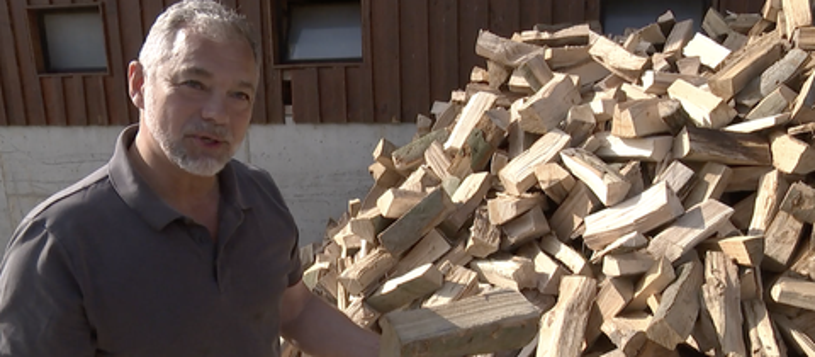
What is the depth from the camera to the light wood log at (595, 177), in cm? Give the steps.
Edge pixels: (562, 150), (624, 199)
Physical span across the line of sight ≈ 39.4 cm
Span in the image = √((624 − 562)² + (199 − 150)²) = 79 px
Focal length ≈ 580 px
Distance from the camera = focal length × physical span / span in the image = 580 × 39.4 / 79 = 289.3 cm
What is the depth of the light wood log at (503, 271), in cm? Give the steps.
Edge pixels: (471, 267), (534, 267)
Physical span across the line of sight ≈ 30.9 cm
Span in the image = 534 − 471 = 63 px
Distance from the camera = focal length × physical span / span in the image = 580 × 30.9 / 63 = 284.5 cm
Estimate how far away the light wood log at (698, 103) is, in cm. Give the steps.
Edge pixels: (674, 81), (724, 126)
Physical span across the line of sight ≈ 35.8 cm
Span in the image = √((724 − 674)² + (126 − 81)²) = 67 px
Distance from the camera = focal length × physical span / span in the image = 580 × 35.8 / 67 = 309.9 cm
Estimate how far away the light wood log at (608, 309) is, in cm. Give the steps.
Edge pixels: (625, 277), (588, 346)
Physical span across the line of sight ≈ 35.4 cm
Span in the image = √((625 − 588)² + (346 − 277)²) = 78 px
Distance from the camera = focal length × physical span / span in the image = 580 × 35.4 / 78 = 263.2 cm
